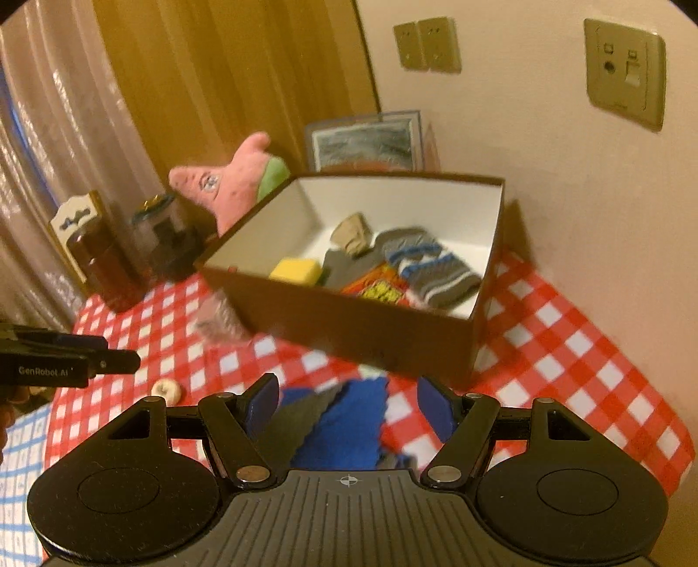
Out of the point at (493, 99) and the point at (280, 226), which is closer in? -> point at (493, 99)
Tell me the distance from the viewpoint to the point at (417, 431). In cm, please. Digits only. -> 29.1
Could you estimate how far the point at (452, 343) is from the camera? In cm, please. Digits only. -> 25.6
